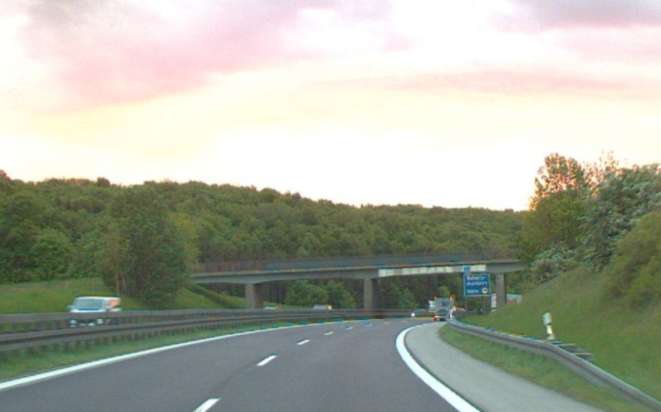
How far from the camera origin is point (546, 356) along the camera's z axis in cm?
3112

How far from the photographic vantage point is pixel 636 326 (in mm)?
38341

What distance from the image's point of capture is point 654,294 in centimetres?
4283

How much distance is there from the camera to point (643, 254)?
48.3 m

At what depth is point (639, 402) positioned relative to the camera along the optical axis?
1875 centimetres
